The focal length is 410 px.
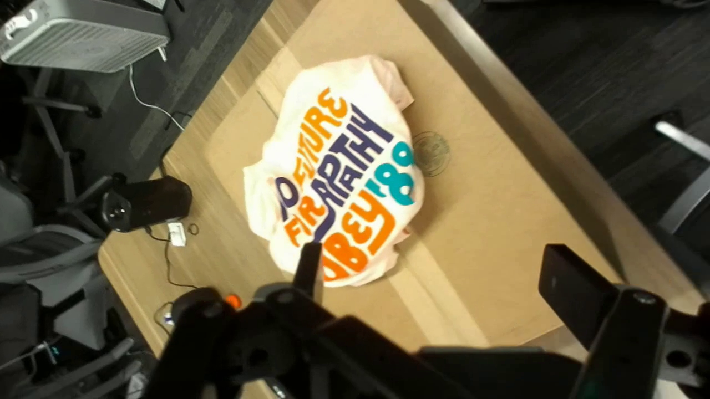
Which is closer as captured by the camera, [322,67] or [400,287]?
[322,67]

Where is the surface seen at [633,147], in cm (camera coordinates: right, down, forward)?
(81.0, -15.9, 119.1)

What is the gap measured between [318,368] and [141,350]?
3048mm

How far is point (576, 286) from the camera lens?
0.135 metres

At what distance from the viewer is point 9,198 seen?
196.7 cm

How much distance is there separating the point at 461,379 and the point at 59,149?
2.983 metres

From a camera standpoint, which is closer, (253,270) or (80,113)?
(253,270)

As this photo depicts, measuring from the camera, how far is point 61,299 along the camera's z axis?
1.582 m

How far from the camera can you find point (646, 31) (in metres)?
1.131

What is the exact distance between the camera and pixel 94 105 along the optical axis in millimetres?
2369

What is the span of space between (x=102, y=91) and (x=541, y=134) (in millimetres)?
2461

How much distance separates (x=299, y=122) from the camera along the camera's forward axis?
46.3 cm

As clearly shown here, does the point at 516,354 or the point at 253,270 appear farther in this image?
the point at 253,270

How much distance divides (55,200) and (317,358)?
317.1 centimetres

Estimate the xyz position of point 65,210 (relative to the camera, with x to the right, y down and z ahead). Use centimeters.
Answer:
(-168.2, 5.5, 235.3)

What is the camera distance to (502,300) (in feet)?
1.477

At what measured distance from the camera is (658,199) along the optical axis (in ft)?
3.895
